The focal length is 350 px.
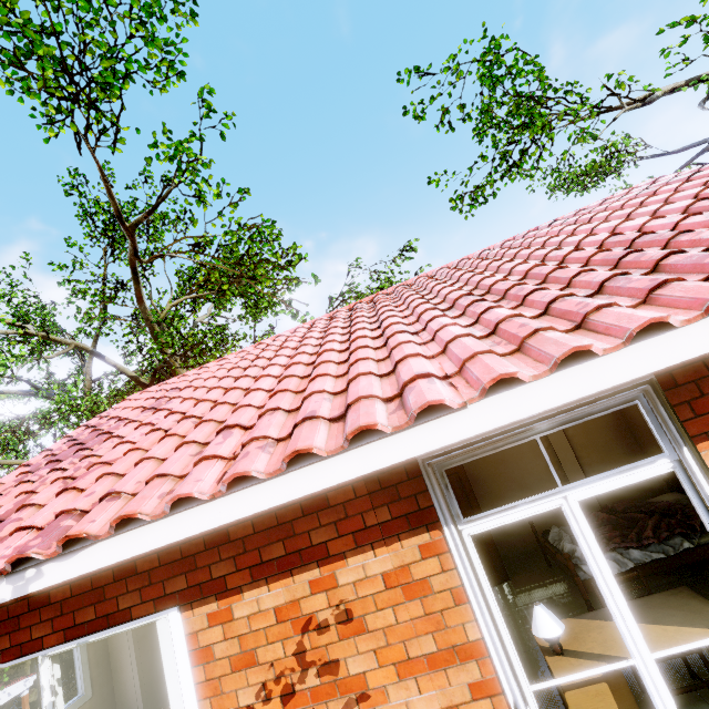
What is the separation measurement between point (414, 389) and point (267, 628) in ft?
7.97

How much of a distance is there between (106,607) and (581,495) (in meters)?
4.37

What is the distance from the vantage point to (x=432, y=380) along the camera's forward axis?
9.25 ft

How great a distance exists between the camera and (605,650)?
279 centimetres

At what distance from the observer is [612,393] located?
287cm

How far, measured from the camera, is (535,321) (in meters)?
3.03

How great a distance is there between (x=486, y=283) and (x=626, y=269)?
64.5 inches

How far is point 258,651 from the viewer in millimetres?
3021

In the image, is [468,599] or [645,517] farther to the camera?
[645,517]

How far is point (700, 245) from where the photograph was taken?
10.6 ft

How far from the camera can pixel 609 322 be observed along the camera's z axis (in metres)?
2.51

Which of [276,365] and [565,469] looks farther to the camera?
[565,469]

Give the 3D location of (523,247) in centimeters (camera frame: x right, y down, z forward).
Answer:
(313, -198, 657)

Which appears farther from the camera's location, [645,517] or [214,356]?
[214,356]

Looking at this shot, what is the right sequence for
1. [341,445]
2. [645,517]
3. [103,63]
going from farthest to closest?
[103,63], [645,517], [341,445]

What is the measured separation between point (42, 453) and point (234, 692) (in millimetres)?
5919

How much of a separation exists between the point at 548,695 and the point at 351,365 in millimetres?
3895

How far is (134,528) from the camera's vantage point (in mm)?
2797

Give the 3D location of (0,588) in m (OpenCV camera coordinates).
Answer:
(-2.92, 1.93, 2.93)

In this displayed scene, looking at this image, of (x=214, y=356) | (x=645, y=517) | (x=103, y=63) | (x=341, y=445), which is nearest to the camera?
(x=341, y=445)

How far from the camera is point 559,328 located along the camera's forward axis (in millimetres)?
2877

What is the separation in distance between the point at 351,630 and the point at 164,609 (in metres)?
1.75

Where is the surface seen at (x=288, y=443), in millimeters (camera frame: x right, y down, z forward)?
(-555, 751, 2984)
